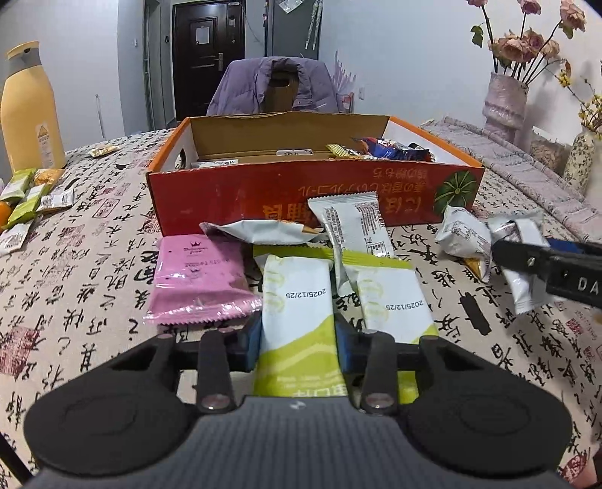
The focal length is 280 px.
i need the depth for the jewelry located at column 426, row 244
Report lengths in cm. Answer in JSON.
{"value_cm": null}
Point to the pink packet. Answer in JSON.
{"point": [198, 278]}
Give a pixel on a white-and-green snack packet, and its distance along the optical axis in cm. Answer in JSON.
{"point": [295, 301], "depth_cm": 15.1}
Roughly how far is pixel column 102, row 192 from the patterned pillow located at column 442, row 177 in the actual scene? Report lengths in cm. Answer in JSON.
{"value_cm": null}
